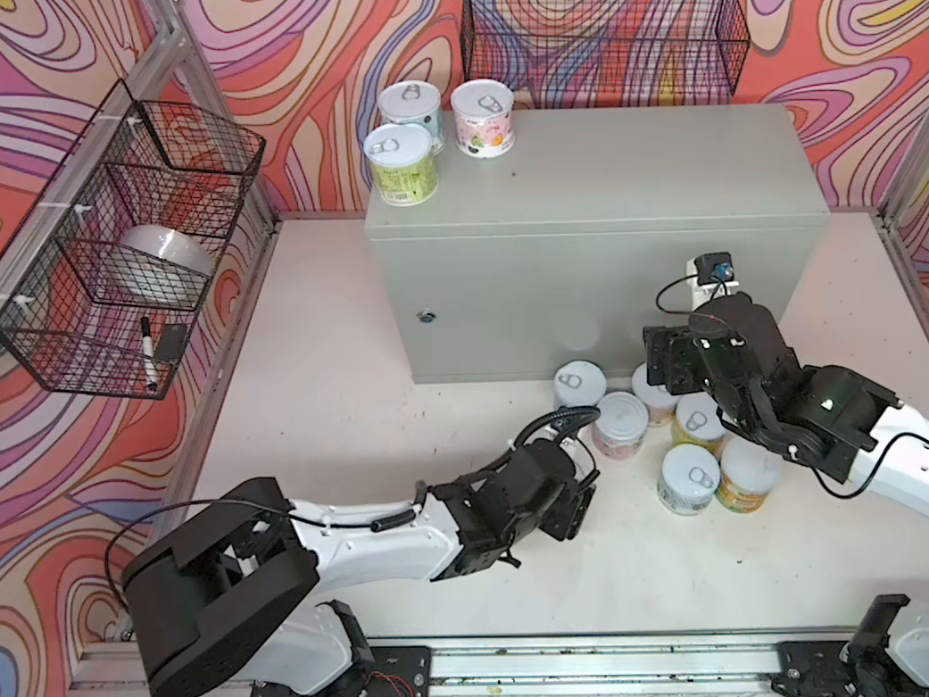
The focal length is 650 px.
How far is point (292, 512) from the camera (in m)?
0.479
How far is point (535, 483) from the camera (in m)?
0.653
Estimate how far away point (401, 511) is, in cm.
56.7
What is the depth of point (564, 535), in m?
0.771
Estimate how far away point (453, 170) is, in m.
0.837
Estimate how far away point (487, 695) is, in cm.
74.4
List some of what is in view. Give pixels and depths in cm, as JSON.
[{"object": "aluminium rail front", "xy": [527, 684], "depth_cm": 76.2}]
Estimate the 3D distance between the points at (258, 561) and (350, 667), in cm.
23.0
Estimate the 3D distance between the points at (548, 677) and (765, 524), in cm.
34.0
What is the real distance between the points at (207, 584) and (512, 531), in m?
0.304
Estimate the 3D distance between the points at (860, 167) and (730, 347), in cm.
83.8
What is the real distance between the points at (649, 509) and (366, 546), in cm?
47.7
